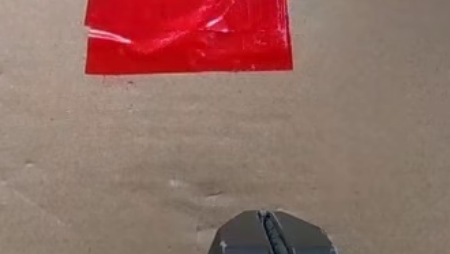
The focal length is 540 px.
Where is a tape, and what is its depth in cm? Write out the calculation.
Location: (186, 7)
Edge pixels: (87, 5), (287, 5)
Size in pixels = 287 - 87 = 200 px
Physical size ≈ 4.7 cm
Depth = focal length * physical size / size in pixels = 540 * 4.7 / 200 = 12.7 cm
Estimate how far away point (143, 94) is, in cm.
11.7
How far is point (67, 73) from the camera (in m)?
0.12
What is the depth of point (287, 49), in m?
0.12
